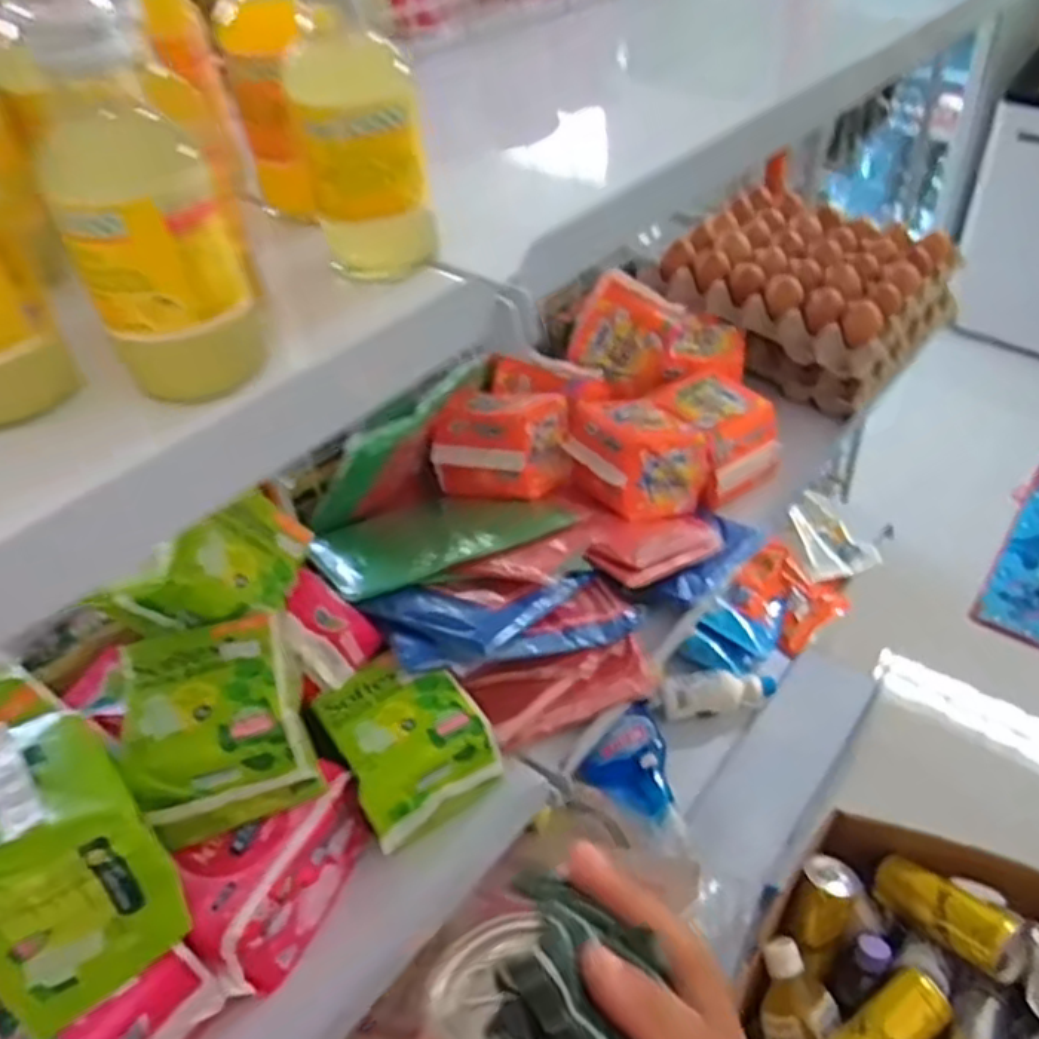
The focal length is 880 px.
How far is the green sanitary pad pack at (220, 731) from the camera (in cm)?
53.1
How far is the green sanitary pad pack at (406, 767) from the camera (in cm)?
60.7
